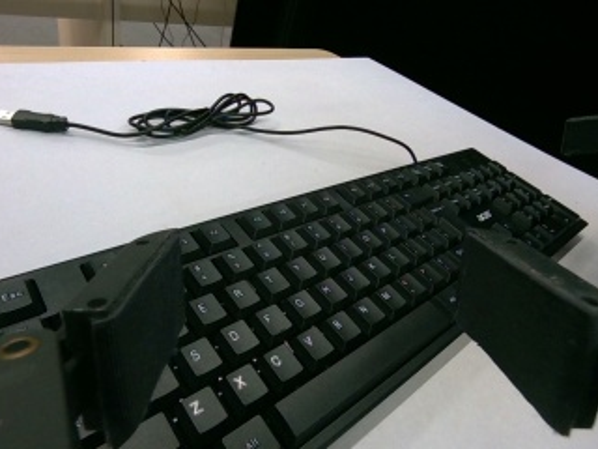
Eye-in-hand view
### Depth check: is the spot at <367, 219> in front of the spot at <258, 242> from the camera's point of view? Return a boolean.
false

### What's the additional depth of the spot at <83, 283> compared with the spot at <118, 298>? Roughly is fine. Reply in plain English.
Depth difference is 11 cm.

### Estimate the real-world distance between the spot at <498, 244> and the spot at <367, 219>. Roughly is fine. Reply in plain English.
Close to 17 cm.

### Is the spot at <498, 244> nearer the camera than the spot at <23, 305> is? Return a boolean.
true

